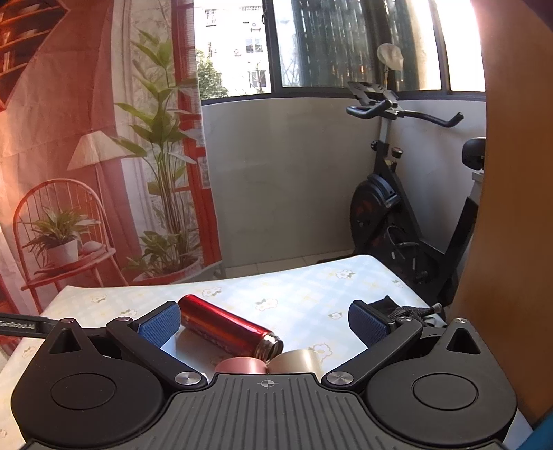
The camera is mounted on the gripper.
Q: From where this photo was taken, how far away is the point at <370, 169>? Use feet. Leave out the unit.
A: 4.8
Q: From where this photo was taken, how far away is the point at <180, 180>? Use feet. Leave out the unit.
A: 3.4
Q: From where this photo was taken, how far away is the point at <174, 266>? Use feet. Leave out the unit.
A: 3.7
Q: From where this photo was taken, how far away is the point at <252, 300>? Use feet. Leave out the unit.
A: 1.7
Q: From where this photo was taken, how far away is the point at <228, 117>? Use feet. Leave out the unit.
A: 4.2
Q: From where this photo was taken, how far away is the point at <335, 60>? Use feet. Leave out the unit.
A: 4.4
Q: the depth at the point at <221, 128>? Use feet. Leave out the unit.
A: 4.2
